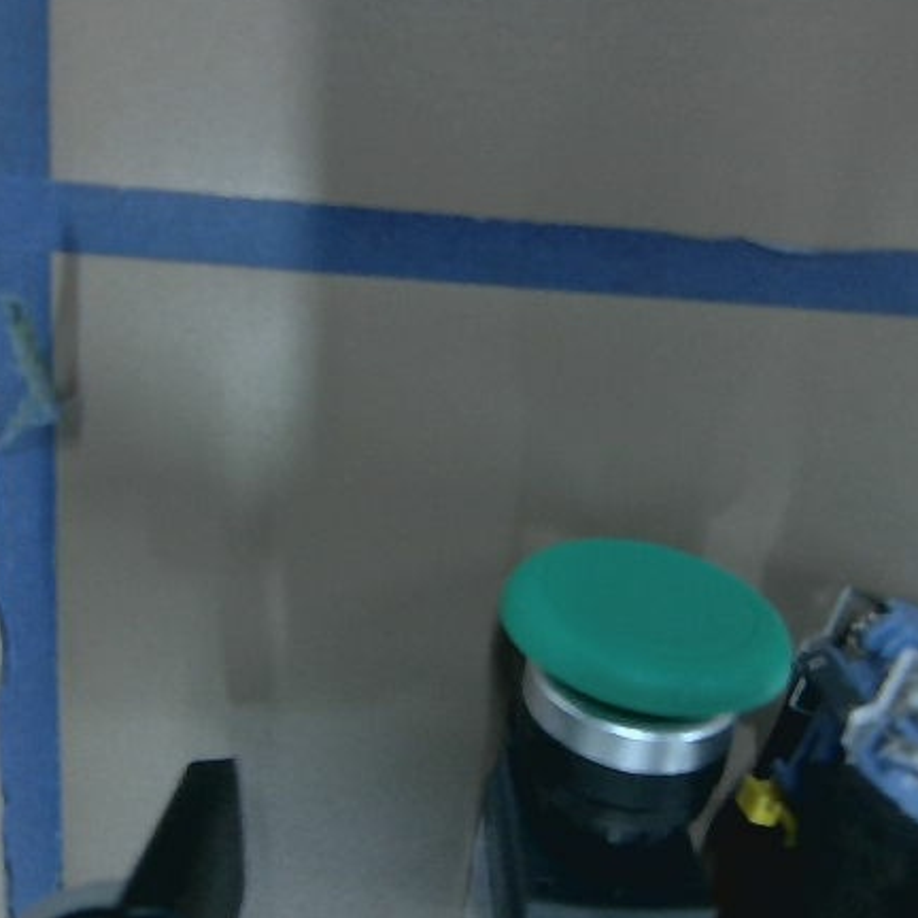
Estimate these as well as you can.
Operator: Would you say the green button at 644,627 is wider than 20 millimetres? Answer yes or no.
Robot: yes
Operator: please estimate depth for the green button at 644,627
Report lengths in millimeters. A rough figure will do. Digits only.
Robot: 133
